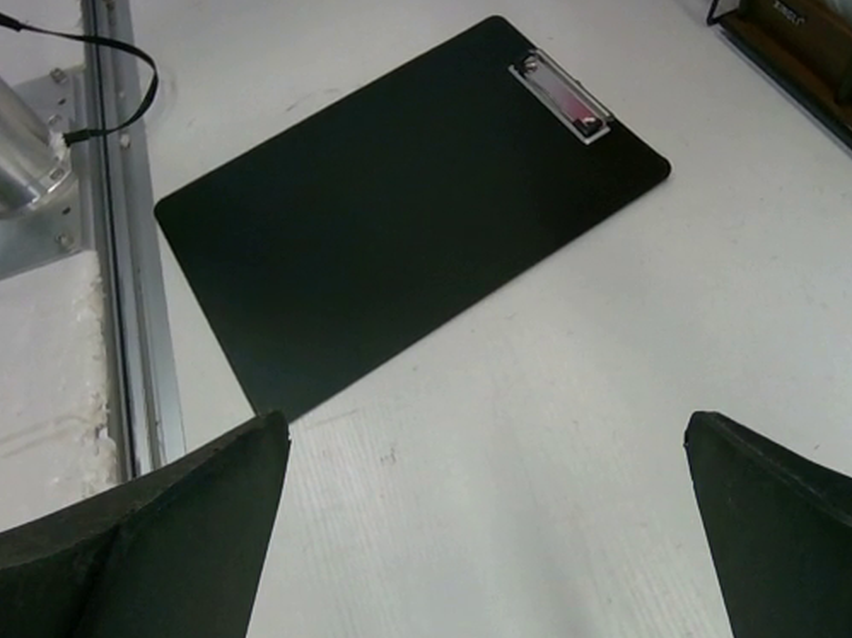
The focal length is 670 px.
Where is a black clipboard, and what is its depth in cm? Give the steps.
Position in the image: (342, 239)
Endpoints: (208, 320), (597, 102)
Apparent size = √((597 − 208)² + (320 − 102)²) = 446 px
Physical size ≈ 30.6 cm
Depth = focal length × physical size / apparent size = 670 × 30.6 / 446 = 46.0 cm
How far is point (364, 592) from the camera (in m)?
0.344
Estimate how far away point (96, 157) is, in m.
0.505
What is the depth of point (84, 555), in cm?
7.6
